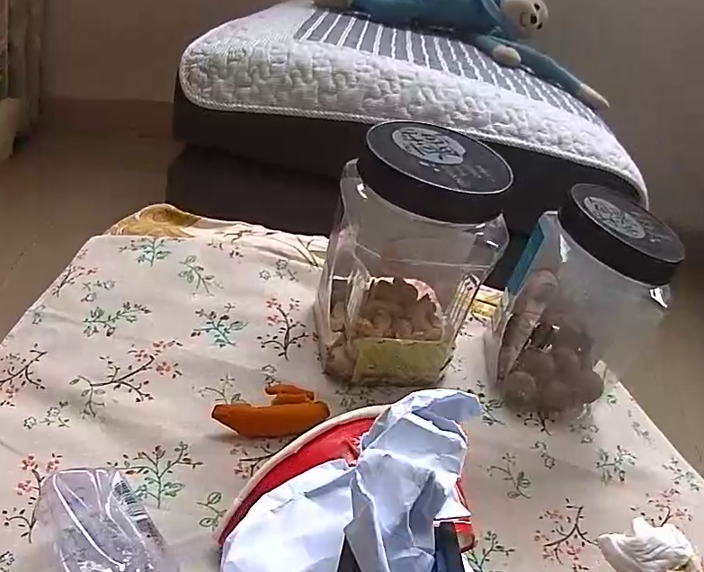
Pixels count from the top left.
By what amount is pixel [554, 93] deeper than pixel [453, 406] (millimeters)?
Depth-wise, pixel [554, 93] exceeds pixel [453, 406] by 552 millimeters.
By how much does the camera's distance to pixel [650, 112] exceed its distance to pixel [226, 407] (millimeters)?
Measured from the camera, pixel [650, 112] sits behind pixel [226, 407] by 788 millimeters.
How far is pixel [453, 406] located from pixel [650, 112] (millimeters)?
The real-world distance between pixel [453, 406] and pixel [650, 112] is approximately 1256 millimeters.
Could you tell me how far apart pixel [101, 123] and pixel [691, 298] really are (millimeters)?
Measured point to point, pixel [101, 123] and pixel [691, 298] are 1441 millimeters apart.
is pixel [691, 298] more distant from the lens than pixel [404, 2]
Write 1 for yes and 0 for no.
1
